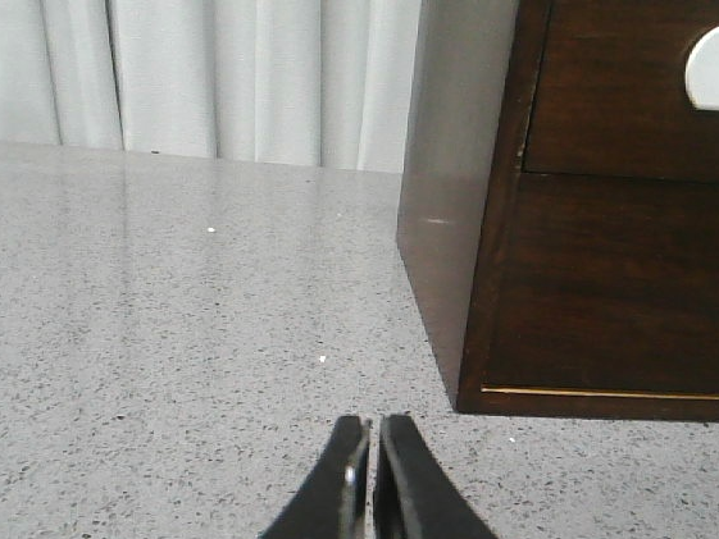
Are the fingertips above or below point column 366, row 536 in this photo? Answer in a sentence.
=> In the photo, the fingertips are above point column 366, row 536.
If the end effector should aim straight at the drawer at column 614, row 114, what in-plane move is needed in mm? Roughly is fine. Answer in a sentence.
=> The alignment correction needed for the drawer at column 614, row 114 in the gripper's frame is 95 mm right and 46 mm up.
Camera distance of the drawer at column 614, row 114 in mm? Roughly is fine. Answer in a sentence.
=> The camera depth at the drawer at column 614, row 114 is 248 mm.
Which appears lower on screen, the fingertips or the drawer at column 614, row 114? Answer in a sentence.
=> In the picture, the fingertips appear lower than the drawer at column 614, row 114.
